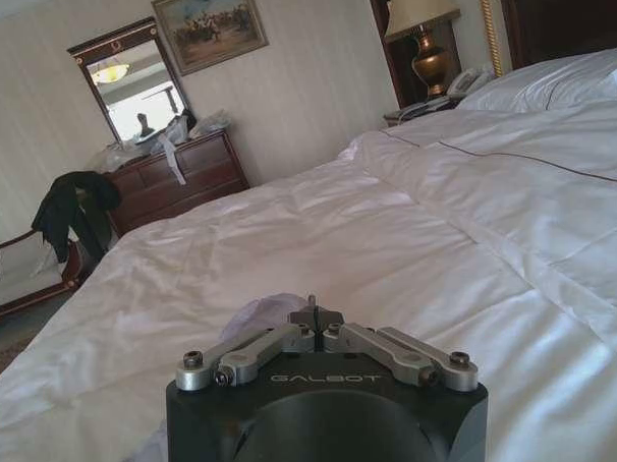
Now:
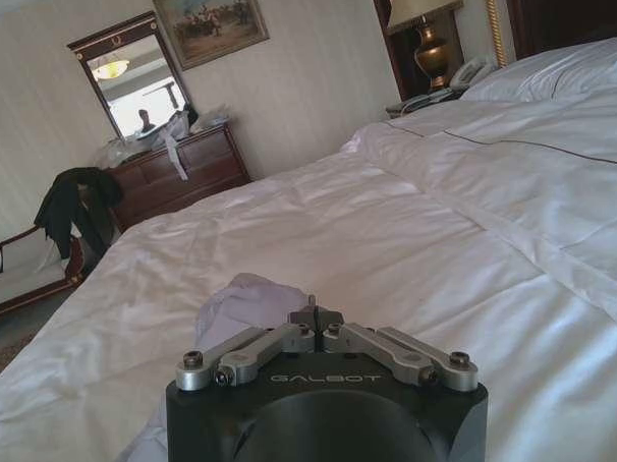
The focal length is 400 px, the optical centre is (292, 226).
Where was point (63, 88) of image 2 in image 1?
[63, 92]
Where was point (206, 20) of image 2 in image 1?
[205, 26]
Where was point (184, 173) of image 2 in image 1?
[182, 178]
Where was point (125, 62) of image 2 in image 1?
[125, 66]
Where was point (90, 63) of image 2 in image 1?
[89, 67]
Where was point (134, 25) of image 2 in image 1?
[134, 31]
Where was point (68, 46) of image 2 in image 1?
[68, 50]
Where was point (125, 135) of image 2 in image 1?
[124, 140]
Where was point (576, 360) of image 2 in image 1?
[562, 377]
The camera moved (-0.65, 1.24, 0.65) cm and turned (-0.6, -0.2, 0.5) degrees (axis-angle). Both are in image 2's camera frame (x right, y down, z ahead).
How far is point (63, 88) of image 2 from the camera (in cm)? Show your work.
Same point in image 1: (63, 92)
Lens distortion: small
With the camera's turn undone = (63, 92) rotated by (0.6, 0.2, -0.5) degrees = (63, 90)
Shift in y = 90 - 88 = 2 px, too small to triangulate
Depth by eye ≈ 338.4 cm
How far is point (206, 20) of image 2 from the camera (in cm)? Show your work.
Same point in image 1: (205, 26)
Lens distortion: small
With the camera's turn undone = (205, 26) rotated by (0.6, 0.2, -0.5) degrees = (204, 22)
Shift in x = 204 - 206 = -2 px, too small to triangulate
Depth by eye ≈ 336.1 cm
